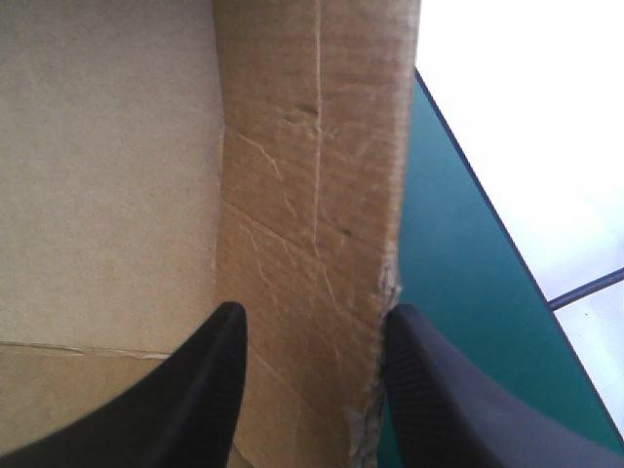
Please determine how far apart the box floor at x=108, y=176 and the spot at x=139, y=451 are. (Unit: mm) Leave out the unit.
192
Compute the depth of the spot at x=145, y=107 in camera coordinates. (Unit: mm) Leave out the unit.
226
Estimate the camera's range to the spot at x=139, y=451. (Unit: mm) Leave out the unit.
61
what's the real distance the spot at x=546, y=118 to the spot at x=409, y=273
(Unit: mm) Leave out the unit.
101
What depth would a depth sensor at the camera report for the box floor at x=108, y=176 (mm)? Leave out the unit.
232
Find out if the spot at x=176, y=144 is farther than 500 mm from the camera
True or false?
false
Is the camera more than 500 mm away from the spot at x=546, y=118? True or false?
false
